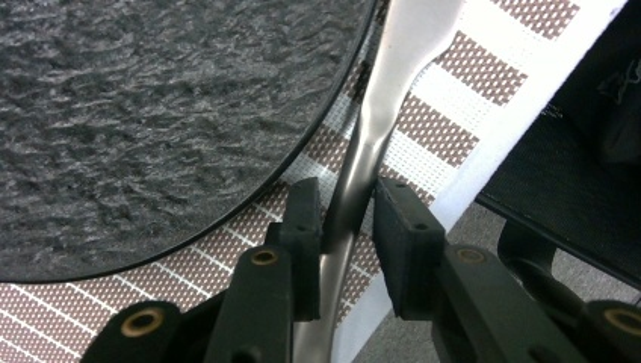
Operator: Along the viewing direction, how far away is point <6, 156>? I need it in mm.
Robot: about 98 mm
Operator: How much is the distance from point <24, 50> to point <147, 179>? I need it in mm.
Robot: about 53 mm
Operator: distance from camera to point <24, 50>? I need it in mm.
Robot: about 96 mm
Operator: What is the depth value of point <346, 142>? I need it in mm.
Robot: about 97 mm
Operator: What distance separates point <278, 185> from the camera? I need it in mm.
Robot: about 109 mm
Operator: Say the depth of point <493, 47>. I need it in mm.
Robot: about 98 mm
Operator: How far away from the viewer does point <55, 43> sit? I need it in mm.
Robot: about 95 mm
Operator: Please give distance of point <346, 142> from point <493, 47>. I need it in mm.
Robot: about 53 mm
